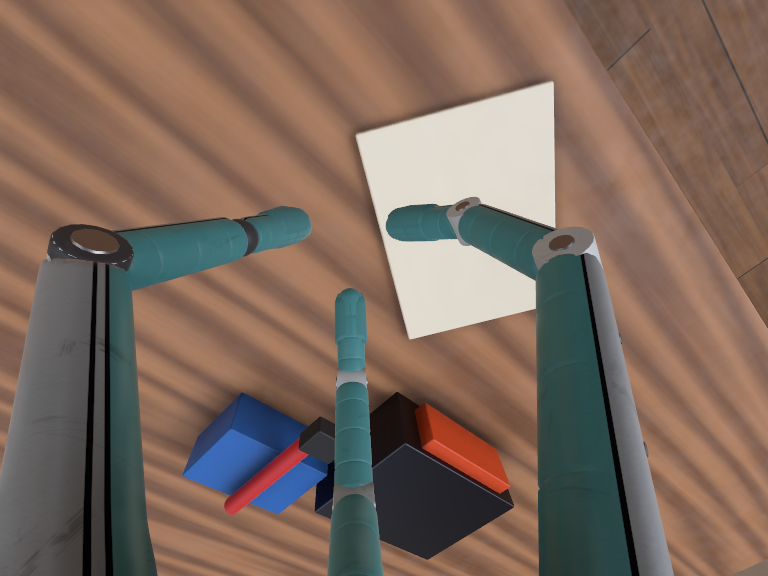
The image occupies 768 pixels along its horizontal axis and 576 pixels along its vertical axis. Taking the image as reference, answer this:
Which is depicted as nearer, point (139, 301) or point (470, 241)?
point (470, 241)

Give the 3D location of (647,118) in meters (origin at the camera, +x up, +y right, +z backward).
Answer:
(0.501, 0.779, -1.132)

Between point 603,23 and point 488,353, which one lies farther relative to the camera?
point 603,23

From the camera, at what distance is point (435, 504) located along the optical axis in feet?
1.38

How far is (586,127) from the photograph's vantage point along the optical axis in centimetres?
30.4

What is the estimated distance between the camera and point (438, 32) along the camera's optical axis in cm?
26.4

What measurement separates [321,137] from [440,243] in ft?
0.43

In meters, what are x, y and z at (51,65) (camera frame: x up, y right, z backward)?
(0.148, -0.221, -0.255)

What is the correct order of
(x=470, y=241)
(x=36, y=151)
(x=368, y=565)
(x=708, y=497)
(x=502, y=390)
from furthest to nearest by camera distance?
(x=708, y=497) → (x=502, y=390) → (x=36, y=151) → (x=470, y=241) → (x=368, y=565)

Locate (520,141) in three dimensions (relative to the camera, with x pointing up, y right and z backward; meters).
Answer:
(0.114, 0.106, -0.297)

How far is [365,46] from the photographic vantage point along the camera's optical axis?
264mm

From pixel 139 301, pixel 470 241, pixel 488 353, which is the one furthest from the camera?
pixel 488 353

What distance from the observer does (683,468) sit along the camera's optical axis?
55.1 centimetres

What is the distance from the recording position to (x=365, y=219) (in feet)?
1.07

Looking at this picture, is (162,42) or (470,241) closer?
(470,241)

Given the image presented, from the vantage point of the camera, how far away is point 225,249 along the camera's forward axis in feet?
0.38

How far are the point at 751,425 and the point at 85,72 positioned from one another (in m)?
0.81

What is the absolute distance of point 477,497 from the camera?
42.2 centimetres

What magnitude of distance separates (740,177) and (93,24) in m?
1.69

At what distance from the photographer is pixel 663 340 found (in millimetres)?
424

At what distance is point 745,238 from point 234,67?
177.8 centimetres

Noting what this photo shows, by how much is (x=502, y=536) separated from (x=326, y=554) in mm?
275

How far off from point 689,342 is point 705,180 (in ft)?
3.78
